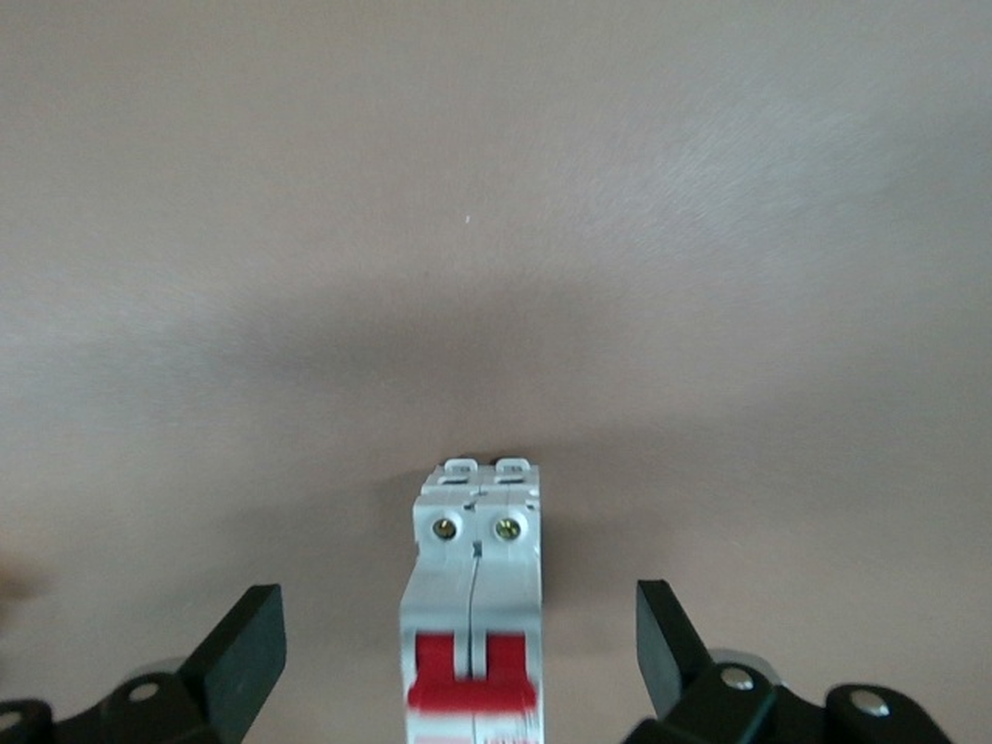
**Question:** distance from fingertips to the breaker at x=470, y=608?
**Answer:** 0.8 centimetres

